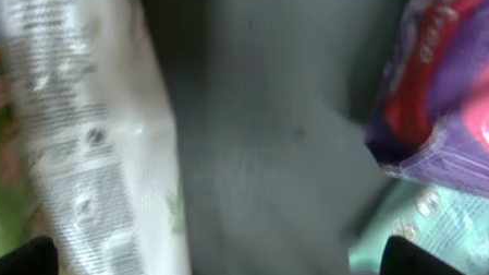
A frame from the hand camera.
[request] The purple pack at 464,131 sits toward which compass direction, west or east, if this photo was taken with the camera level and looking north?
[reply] east
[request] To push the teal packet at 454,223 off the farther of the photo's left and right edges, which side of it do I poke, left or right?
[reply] right
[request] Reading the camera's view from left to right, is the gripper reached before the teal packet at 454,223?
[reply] yes
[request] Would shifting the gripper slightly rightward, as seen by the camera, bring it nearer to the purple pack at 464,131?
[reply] yes
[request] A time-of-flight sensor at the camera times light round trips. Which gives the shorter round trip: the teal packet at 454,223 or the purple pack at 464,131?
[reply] the purple pack
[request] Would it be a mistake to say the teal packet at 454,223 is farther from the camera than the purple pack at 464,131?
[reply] no
